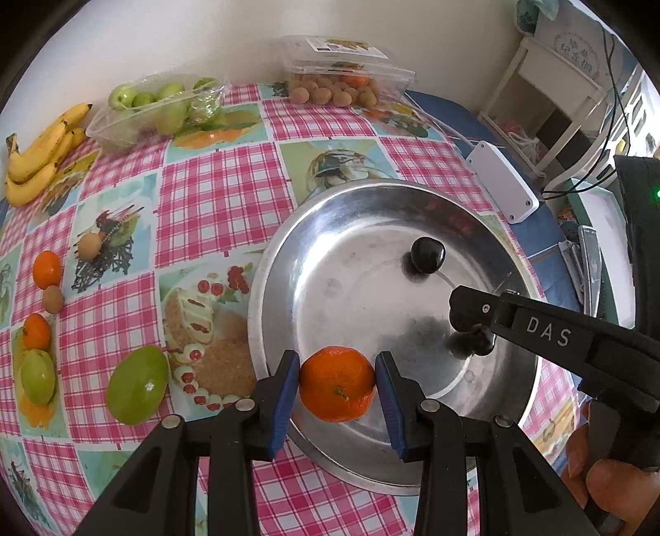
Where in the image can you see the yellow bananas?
[39, 155]

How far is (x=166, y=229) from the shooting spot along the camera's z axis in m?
0.177

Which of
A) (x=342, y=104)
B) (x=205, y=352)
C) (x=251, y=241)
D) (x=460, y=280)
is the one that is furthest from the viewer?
(x=342, y=104)

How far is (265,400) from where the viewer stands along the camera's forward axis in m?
0.081

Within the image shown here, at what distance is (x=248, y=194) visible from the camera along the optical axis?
0.202m

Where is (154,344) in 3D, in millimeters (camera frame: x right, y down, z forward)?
(-127, 38, 143)

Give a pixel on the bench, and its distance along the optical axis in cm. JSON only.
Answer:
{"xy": [223, 186], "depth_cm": 20.0}

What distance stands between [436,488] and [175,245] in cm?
21.7

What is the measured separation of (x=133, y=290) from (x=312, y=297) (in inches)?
5.65

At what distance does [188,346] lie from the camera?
149 mm

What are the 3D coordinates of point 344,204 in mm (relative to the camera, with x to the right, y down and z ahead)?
(7, -65, 185)

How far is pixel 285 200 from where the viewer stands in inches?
8.16

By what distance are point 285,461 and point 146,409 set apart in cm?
9.3

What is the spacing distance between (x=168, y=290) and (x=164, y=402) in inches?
3.17

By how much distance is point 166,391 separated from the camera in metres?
0.134

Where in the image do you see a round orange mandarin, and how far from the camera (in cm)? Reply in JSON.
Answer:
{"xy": [336, 384], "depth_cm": 10.9}

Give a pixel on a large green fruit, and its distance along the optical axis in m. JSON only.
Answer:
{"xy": [137, 386], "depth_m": 0.107}

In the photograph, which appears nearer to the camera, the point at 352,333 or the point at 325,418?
the point at 325,418

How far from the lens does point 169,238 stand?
17.5 centimetres

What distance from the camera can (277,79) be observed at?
0.300 m

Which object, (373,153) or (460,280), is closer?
(460,280)
